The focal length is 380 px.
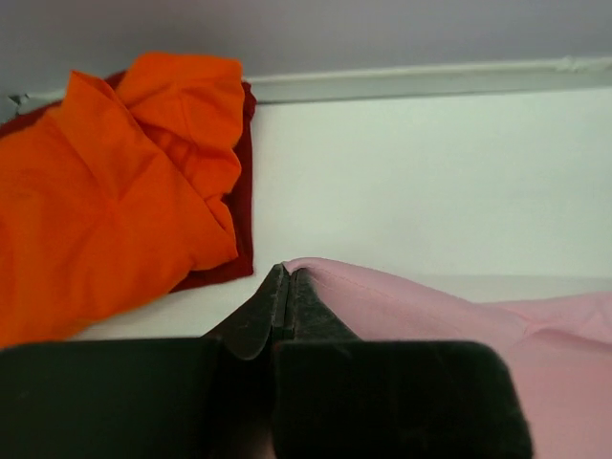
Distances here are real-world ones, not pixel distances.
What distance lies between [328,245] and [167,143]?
15.9 cm

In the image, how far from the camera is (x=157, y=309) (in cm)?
32.4

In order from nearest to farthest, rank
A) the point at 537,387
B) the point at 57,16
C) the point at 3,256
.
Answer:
the point at 537,387 < the point at 3,256 < the point at 57,16

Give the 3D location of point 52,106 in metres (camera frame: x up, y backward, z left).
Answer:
(0.123, -0.354, 0.246)

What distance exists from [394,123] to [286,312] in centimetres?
29.4

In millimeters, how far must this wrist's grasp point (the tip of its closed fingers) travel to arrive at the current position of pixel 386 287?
164

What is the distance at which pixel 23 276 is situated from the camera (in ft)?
0.94

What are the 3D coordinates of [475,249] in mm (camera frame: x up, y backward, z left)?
(-11, -303, -136)

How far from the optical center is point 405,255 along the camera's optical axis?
12.16 inches

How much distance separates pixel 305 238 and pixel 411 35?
0.21m

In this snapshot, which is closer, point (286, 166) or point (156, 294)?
point (156, 294)

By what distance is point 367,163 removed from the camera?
0.34m

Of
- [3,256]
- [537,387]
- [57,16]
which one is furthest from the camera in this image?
[57,16]

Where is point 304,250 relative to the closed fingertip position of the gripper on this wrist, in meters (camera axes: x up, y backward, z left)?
(0.003, -0.173, -0.002)

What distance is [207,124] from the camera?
0.31 meters

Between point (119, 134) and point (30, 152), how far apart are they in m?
0.08

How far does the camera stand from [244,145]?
13.78 inches

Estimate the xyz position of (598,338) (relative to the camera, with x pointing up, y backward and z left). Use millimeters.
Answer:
(-74, -267, -209)

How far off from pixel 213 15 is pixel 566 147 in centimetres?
32.6

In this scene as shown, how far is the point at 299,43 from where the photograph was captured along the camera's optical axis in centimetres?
34.6

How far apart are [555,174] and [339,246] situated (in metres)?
0.19

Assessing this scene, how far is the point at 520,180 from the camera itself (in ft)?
1.04

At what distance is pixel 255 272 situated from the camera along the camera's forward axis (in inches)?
12.70

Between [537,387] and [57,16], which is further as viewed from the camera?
[57,16]

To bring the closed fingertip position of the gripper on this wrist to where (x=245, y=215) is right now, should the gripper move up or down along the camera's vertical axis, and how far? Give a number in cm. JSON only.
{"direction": "up", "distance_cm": 3.3}

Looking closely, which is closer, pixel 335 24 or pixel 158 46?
pixel 335 24

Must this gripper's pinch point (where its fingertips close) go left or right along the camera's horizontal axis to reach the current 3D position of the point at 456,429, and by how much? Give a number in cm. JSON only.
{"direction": "right", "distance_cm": 1.8}
